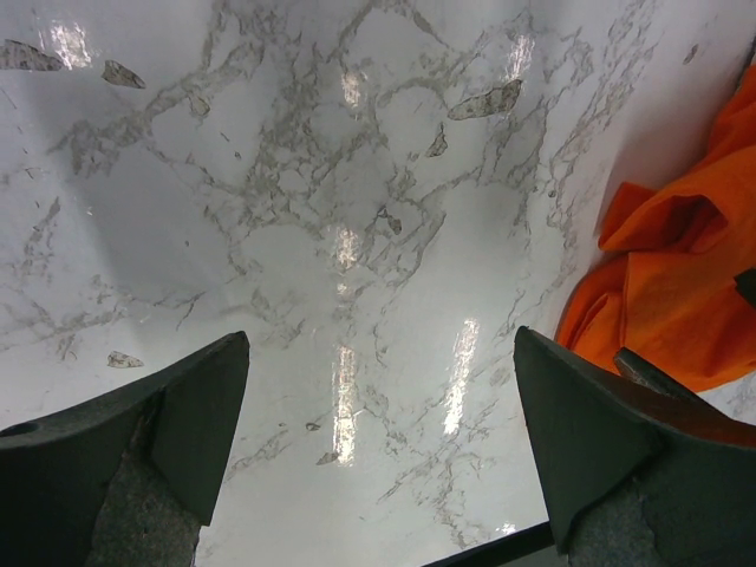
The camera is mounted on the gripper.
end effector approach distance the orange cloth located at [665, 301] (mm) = 45
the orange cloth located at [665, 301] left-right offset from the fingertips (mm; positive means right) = +128
